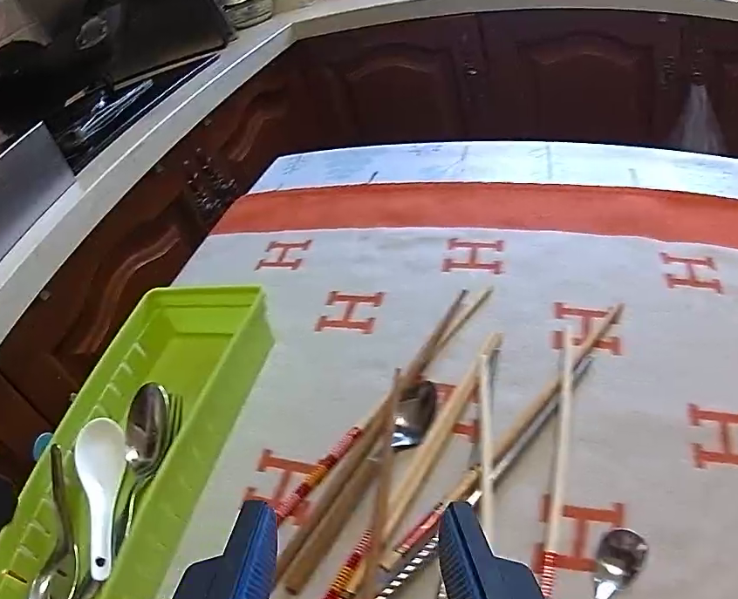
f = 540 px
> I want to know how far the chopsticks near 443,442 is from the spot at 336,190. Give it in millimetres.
336
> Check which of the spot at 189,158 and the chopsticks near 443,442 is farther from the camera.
spot at 189,158
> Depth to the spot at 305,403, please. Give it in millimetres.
355
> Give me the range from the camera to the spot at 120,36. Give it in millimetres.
741
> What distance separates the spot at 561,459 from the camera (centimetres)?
27.7
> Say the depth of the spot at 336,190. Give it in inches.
22.1
